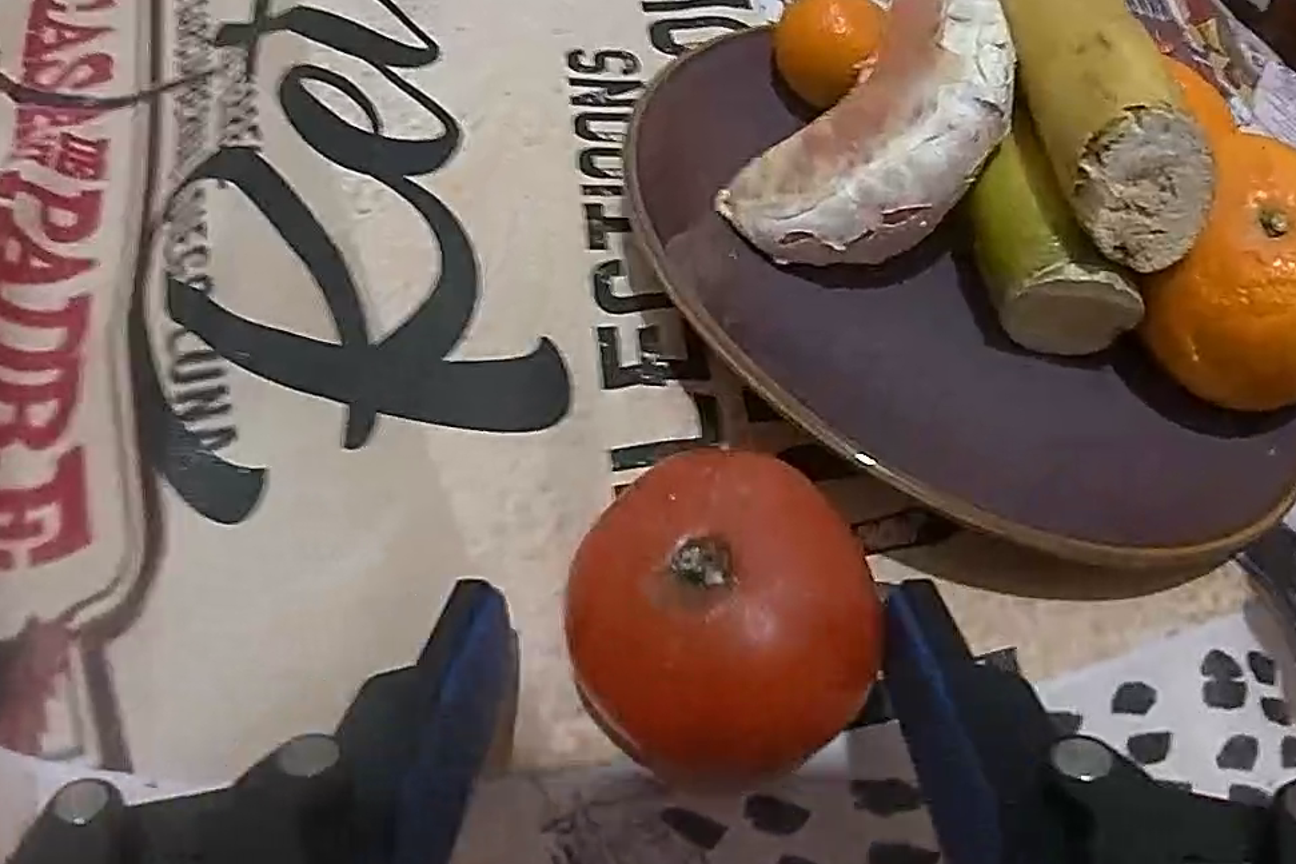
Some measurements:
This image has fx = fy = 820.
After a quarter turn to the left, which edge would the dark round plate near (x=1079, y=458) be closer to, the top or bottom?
Top
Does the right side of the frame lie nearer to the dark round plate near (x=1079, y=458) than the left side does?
Yes
